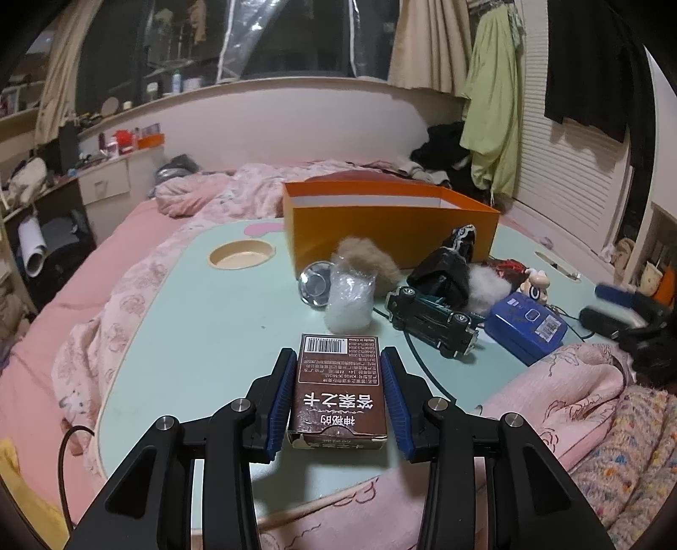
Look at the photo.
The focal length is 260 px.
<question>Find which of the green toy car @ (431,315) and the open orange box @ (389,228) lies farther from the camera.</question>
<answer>The open orange box.</answer>
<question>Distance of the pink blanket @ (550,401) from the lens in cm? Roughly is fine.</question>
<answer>Roughly 9 centimetres.</answer>
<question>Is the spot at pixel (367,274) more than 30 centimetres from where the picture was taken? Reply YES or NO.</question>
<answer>NO.</answer>
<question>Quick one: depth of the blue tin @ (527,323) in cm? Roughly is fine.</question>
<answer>Roughly 16 centimetres.</answer>
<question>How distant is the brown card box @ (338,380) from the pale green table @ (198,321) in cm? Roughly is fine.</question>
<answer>Roughly 13 centimetres.</answer>
